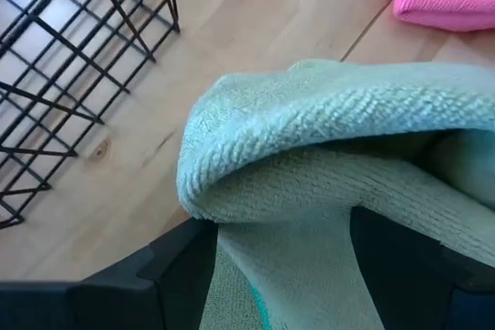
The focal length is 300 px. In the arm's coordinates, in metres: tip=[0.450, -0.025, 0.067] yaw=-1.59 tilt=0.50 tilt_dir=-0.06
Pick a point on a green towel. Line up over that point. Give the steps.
Green towel: at (347, 157)
Where the gripper would land: (285, 219)
Error right in the image ≈ 0.019 m
Error up in the image ≈ 0.019 m
Image right, in the arm's axes = (cos(yaw), sin(yaw)) = (cos(-1.59), sin(-1.59)) = (-0.019, -1.000)
Image up, in the arm's axes = (-sin(yaw), cos(yaw)) = (1.000, -0.019)
Move = error right × image right + error up × image up = 0.019 × (-0.019, -1.000) + 0.019 × (1.000, -0.019) = (0.019, -0.019) m
Goal = tip + move = (0.450, -0.025) + (0.019, -0.019) = (0.469, -0.044) m
Distance to move = √(0.019² + (-0.019)²) = 0.027 m
Lined up already (within 0.02 m)? 0.027 ≥ 0.02, so no
